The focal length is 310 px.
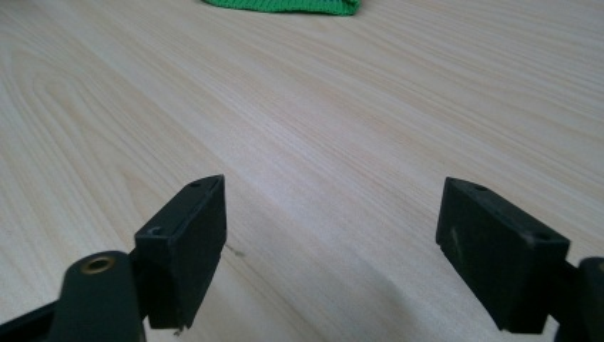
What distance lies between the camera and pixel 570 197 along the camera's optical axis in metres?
0.145

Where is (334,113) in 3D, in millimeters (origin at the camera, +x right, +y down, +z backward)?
(19, -33, -180)

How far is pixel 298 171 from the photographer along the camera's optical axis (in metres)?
0.155

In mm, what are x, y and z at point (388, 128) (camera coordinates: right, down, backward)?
(48, -23, -172)

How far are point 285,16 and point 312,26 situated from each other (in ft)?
0.086

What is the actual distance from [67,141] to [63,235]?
6.0 centimetres

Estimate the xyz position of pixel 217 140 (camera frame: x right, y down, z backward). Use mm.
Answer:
(-46, -17, -169)

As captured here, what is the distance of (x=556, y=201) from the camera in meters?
0.144

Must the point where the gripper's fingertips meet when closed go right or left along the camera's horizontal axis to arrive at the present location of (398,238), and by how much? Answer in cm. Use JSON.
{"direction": "right", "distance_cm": 3.3}

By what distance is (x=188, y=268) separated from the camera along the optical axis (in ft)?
0.230

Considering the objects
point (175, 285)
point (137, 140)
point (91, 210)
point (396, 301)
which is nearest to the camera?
point (175, 285)

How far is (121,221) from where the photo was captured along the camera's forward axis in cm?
14.0

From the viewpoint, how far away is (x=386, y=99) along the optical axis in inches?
7.37

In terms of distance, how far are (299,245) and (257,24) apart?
18.4cm

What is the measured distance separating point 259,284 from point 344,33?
0.621 ft

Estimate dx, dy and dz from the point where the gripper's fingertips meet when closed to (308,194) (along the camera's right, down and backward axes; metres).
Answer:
(-0.006, 0.005, -0.035)

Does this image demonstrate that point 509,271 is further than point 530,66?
No

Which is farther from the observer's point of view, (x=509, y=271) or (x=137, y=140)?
(x=137, y=140)

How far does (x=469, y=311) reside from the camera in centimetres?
11.6

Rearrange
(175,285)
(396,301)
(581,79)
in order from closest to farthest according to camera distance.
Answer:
1. (175,285)
2. (396,301)
3. (581,79)

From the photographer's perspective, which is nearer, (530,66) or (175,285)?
(175,285)

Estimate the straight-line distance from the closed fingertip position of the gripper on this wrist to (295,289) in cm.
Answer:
4.3

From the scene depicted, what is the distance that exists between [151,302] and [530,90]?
227 millimetres

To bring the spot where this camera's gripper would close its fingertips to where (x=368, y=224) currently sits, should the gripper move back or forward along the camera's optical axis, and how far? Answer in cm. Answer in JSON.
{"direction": "forward", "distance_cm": 2.5}

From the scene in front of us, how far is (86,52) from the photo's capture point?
220 millimetres

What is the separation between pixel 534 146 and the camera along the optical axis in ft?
0.536

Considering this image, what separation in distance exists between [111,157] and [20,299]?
72mm
